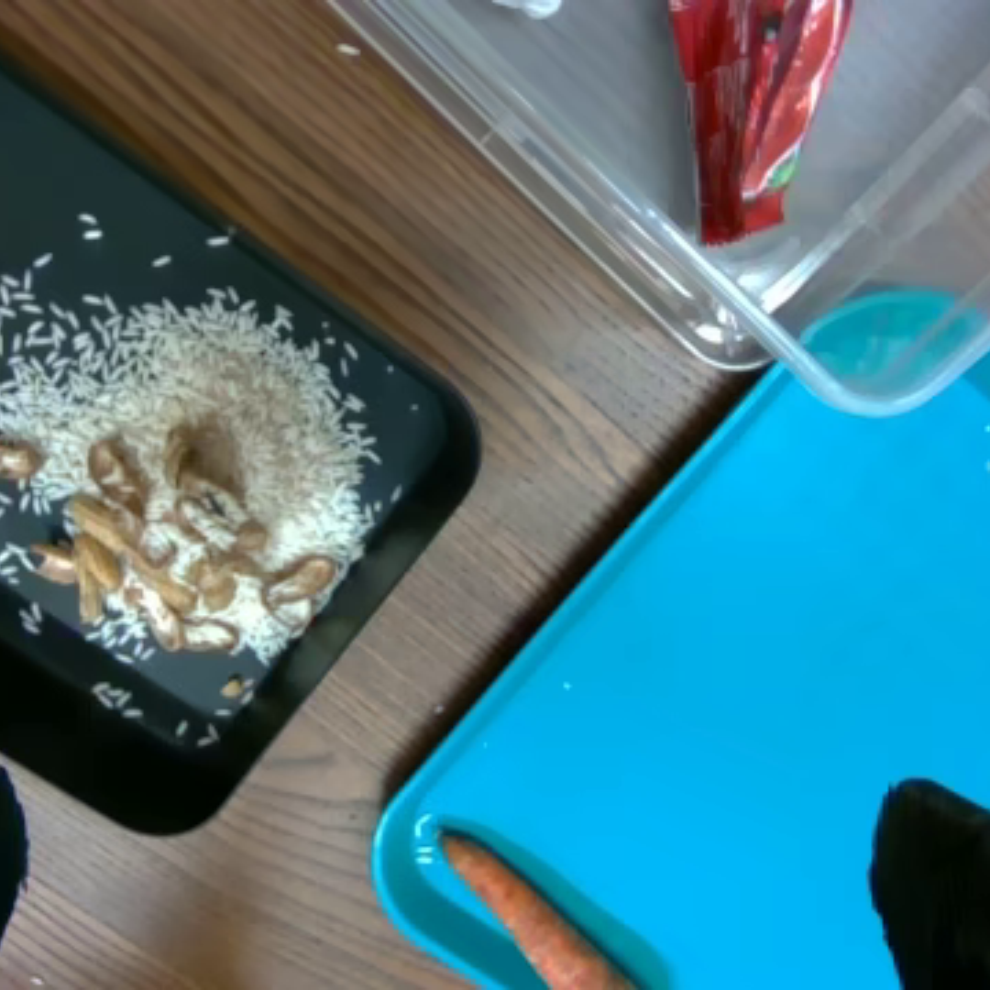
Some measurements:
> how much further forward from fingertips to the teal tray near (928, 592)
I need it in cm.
20.5 centimeters
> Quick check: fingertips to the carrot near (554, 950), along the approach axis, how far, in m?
0.158 meters
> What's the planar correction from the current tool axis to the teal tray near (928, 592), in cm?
right: 17.4 centimeters, then down: 10.1 centimeters
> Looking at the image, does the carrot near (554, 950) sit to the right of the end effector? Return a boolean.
true
